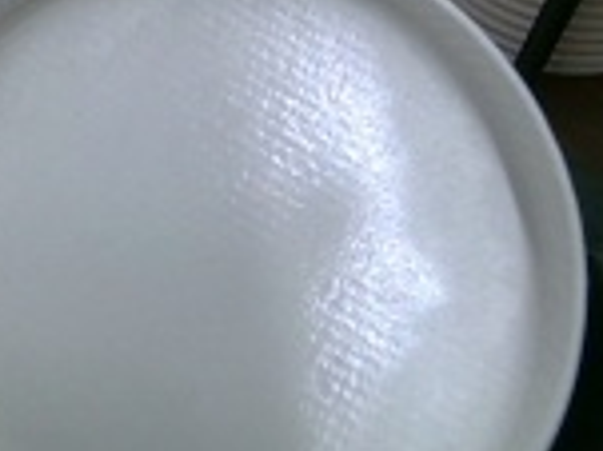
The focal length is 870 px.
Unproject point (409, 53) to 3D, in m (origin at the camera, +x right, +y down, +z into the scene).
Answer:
(0.009, -0.015, 0.079)

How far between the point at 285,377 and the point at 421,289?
1.4 cm

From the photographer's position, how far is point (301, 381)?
76 millimetres

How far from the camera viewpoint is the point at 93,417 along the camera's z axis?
2.85 inches

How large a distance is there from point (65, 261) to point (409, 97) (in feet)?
0.109

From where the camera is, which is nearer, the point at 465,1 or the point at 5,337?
the point at 5,337

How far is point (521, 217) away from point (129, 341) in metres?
0.035

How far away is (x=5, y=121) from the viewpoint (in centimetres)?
7.3

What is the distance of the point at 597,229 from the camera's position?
0.278ft

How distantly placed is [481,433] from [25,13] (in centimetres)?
5.2

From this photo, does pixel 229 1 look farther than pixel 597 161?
No

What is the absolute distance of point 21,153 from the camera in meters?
0.073

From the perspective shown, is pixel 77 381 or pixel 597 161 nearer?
pixel 77 381

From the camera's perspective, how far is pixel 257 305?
0.076 m

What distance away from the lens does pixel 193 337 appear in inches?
2.93

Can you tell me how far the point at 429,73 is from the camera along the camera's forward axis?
0.262ft

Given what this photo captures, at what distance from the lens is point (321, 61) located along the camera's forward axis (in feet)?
0.255

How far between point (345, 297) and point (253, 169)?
13mm

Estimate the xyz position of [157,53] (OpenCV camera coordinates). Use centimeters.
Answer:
(-1.3, -1.5, 7.5)

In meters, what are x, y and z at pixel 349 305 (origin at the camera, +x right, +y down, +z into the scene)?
(0.004, 0.007, 0.077)
